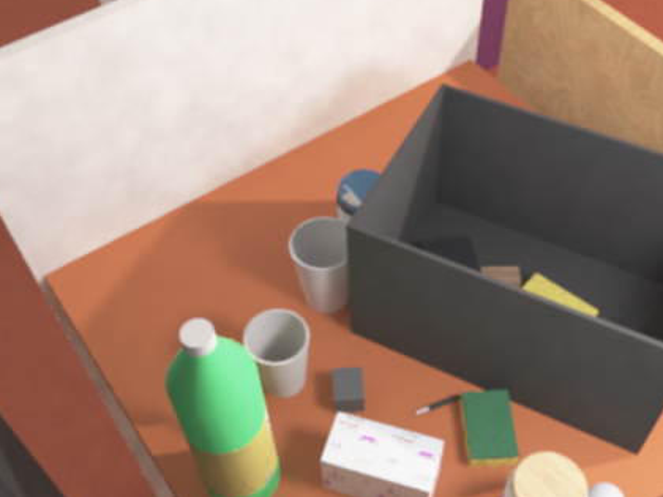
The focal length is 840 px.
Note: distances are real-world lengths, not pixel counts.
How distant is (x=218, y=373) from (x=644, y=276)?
0.645 meters

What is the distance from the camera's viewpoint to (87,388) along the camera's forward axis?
203.4 centimetres

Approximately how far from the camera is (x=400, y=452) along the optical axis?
0.915 meters

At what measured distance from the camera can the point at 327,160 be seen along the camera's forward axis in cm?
129.8

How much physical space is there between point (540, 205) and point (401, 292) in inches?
10.89

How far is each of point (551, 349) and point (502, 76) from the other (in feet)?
2.473

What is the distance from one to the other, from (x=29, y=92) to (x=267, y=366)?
0.419 m

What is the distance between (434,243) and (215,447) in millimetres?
460

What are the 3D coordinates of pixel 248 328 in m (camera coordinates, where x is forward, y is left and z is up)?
(0.995, 0.098, -0.095)

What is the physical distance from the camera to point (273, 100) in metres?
1.222

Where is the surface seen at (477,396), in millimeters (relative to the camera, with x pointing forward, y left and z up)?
(1007, -176, -179)

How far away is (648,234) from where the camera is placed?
1.073m

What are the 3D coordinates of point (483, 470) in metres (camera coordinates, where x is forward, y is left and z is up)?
(0.976, -0.178, -0.260)

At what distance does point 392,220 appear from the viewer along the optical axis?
1.066 metres

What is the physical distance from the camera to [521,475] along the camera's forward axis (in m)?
0.848

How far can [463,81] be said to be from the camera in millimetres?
1396

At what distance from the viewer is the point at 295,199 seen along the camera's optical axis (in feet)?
4.105
